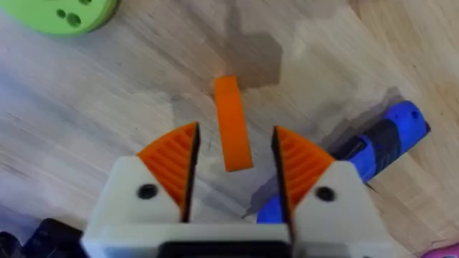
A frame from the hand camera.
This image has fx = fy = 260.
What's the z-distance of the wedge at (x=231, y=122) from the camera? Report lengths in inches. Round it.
Looks like 8 inches.
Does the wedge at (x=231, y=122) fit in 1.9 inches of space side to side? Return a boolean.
true
